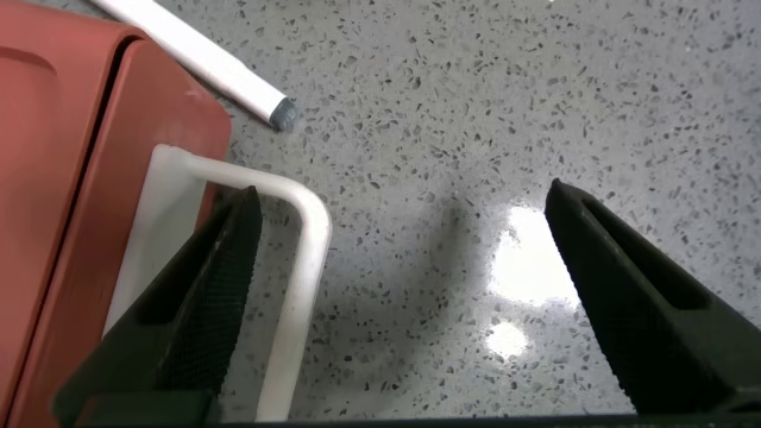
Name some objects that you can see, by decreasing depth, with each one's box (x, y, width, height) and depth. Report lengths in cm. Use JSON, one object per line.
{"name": "white marker", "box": [90, 0, 206, 132], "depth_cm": 15.7}
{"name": "red plastic box", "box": [0, 1, 231, 427], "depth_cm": 9.2}

